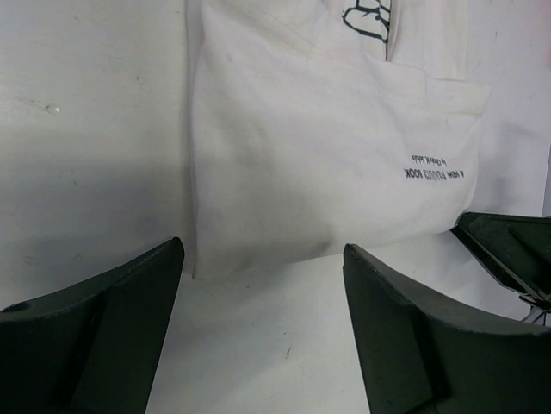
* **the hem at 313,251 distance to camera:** 17cm.
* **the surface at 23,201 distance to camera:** 12cm.
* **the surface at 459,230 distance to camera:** 31cm.
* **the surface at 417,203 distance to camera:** 21cm.
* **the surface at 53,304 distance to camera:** 8cm.
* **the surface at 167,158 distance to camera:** 15cm.
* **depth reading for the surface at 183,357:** 16cm.
